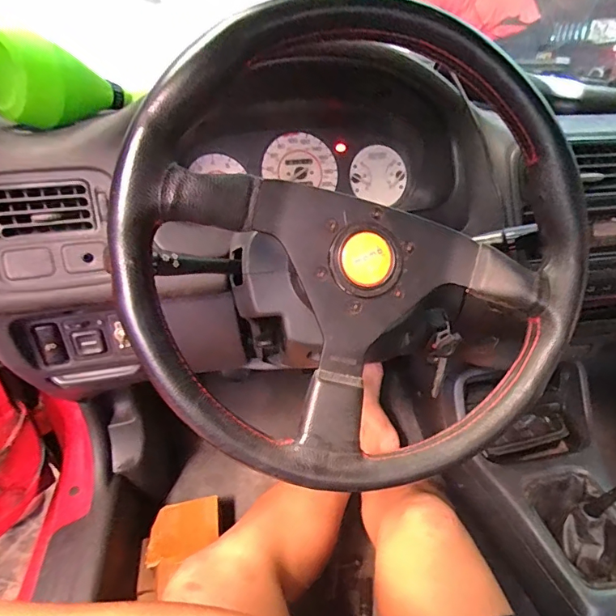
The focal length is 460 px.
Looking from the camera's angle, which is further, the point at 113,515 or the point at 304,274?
the point at 113,515

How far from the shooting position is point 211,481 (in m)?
0.918

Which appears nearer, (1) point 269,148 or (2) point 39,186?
(2) point 39,186

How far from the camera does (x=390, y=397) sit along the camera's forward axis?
1.001 m

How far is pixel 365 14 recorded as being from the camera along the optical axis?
1.047ft

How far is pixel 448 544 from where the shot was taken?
431 mm

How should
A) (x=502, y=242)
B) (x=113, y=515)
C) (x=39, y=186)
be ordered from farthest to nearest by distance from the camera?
(x=113, y=515)
(x=39, y=186)
(x=502, y=242)

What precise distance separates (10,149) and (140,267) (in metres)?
0.285

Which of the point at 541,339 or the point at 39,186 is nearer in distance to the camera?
the point at 541,339

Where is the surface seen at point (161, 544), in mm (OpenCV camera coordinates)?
(-242, 398, 756)

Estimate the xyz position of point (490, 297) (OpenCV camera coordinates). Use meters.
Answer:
(0.142, -0.007, 0.350)

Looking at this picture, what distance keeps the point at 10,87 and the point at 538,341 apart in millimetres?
537

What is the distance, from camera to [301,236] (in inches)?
13.30

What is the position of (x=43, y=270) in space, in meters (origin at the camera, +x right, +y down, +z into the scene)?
(-0.248, -0.032, 0.466)

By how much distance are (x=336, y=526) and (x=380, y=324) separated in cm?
42.1

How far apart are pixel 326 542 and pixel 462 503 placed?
0.808 ft

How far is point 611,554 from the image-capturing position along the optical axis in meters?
0.573

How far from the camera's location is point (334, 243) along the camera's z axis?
0.338 meters

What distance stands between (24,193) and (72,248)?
68 mm

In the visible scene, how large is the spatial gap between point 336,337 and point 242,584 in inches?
13.40

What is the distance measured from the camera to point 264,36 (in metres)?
0.309

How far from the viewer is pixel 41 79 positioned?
1.634 ft

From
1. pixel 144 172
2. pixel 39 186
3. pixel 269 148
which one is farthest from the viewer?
pixel 269 148
